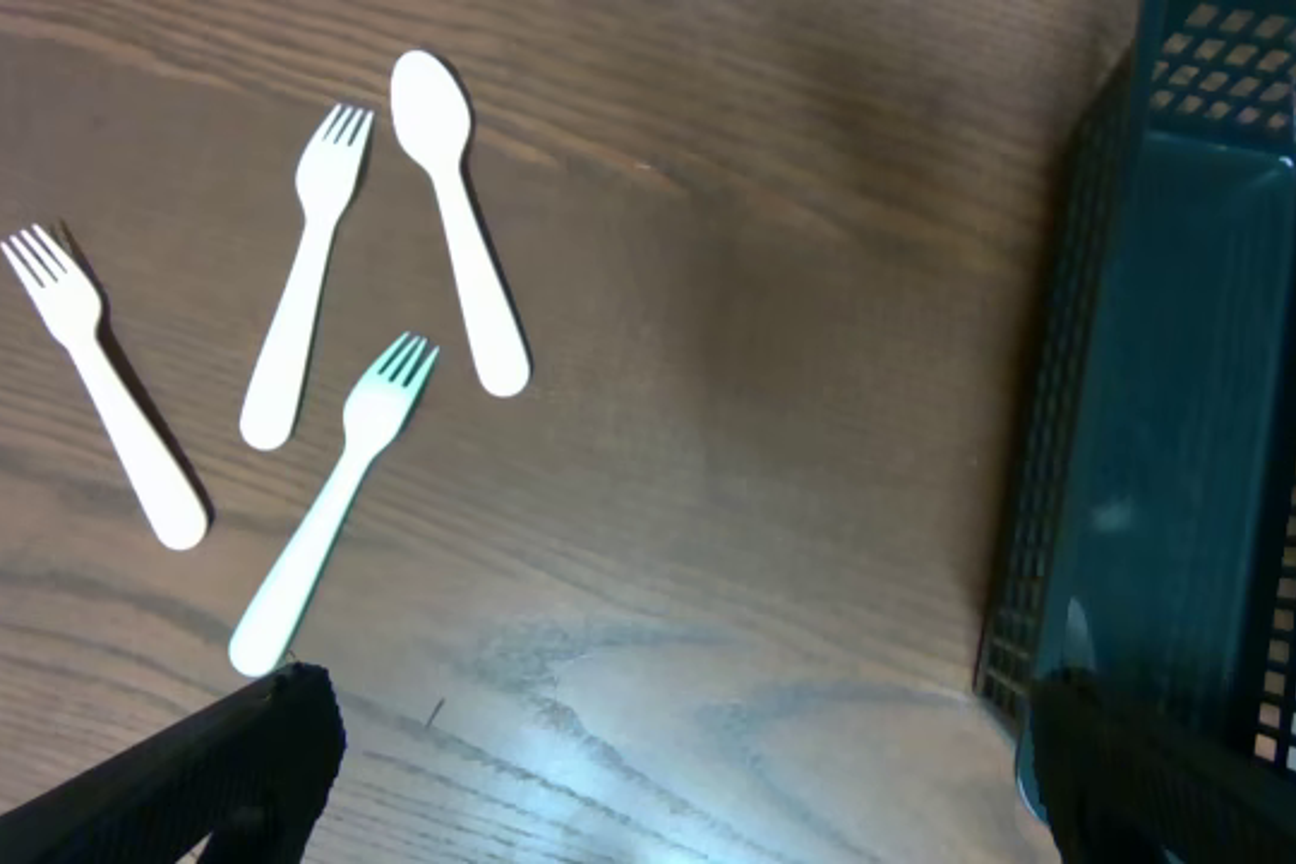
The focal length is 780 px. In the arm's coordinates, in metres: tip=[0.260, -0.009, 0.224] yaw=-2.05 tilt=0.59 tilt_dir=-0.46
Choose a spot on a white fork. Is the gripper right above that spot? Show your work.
White fork: at (63, 296)
Where the gripper would land: (677, 586)
Gap right in the image: about -0.278 m
Gap up in the image: about 0.125 m
Image right, in the arm's axes = (cos(yaw), sin(yaw)) = (cos(-2.05), sin(-2.05)) = (-0.461, -0.887)
Image up, in the arm's axes = (-sin(yaw), cos(yaw)) = (0.887, -0.461)
Move = gap right * image right + gap up * image up = -0.278 * (-0.461, -0.887) + 0.125 * (0.887, -0.461) = (0.239, 0.189) m
Goal = tip + move = (0.260, -0.009) + (0.239, 0.189) = (0.499, 0.180) m
Distance to move = sqrt(0.239^2 + 0.189^2) = 0.305 m
Lined up (within 0.02 m)? 0.305 >= 0.02, so no
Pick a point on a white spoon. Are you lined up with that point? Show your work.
White spoon: at (433, 116)
Where the gripper would land: (677, 586)
Gap right in the image: about -0.112 m
Gap up in the image: about 0.208 m
Image right, in the arm's axes = (cos(yaw), sin(yaw)) = (cos(-2.05), sin(-2.05)) = (-0.461, -0.887)
Image up, in the arm's axes = (-sin(yaw), cos(yaw)) = (0.887, -0.461)
Move = gap right * image right + gap up * image up = -0.112 * (-0.461, -0.887) + 0.208 * (0.887, -0.461) = (0.236, 0.003) m
Goal = tip + move = (0.260, -0.009) + (0.236, 0.003) = (0.496, -0.006) m
Distance to move = sqrt(0.236^2 + 0.003^2) = 0.236 m
Lined up (within 0.02 m)? 0.236 >= 0.02, so no
